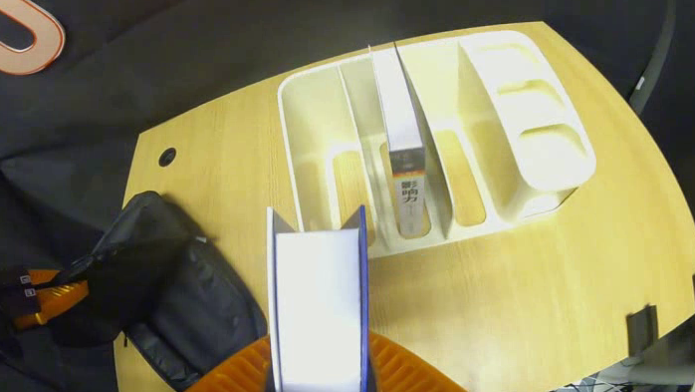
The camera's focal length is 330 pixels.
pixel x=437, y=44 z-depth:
36.8 centimeters.
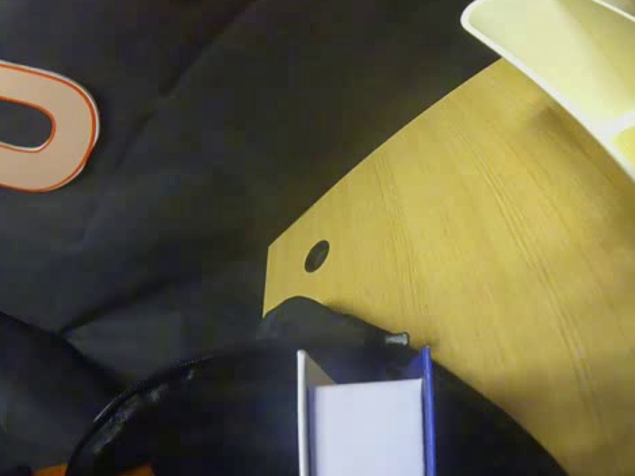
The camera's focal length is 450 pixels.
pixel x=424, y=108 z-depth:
61.4 centimeters.
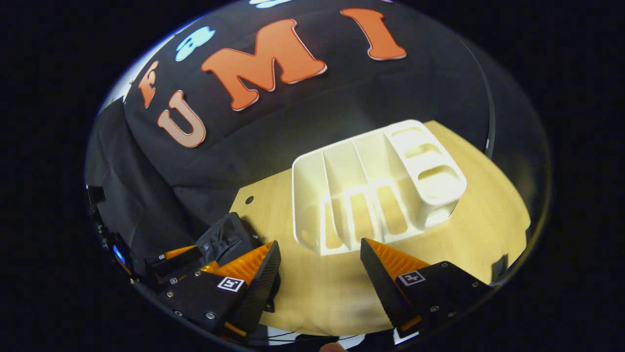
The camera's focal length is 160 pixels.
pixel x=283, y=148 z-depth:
60.3 centimeters.
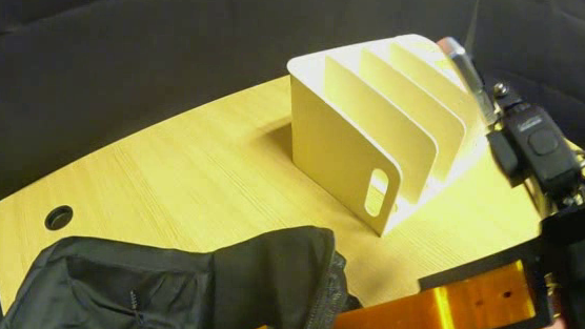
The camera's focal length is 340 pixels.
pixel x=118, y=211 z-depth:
46.8 centimeters.
